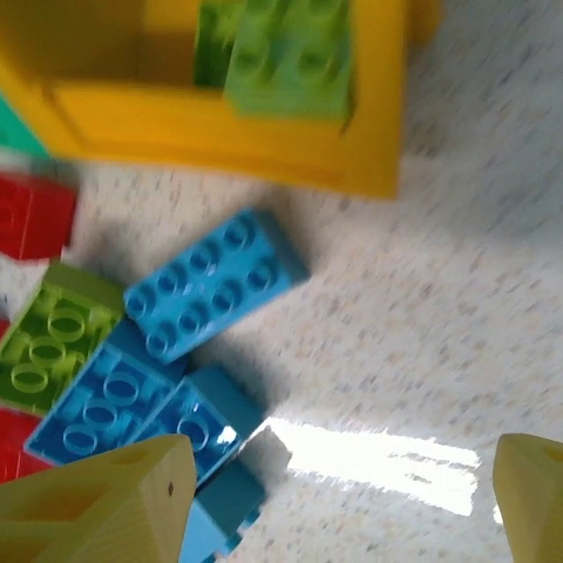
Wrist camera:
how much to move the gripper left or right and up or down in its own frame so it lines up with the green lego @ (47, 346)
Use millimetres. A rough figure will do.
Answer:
Shift 119 millimetres left and 31 millimetres down.
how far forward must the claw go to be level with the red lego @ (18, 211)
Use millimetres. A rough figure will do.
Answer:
Roughly 106 millimetres ahead of the tips.
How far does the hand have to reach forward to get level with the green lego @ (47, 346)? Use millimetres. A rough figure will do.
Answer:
Close to 86 millimetres.
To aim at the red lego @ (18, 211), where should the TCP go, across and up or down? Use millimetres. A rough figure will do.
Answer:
Adjust 128 millimetres left and 19 millimetres up.
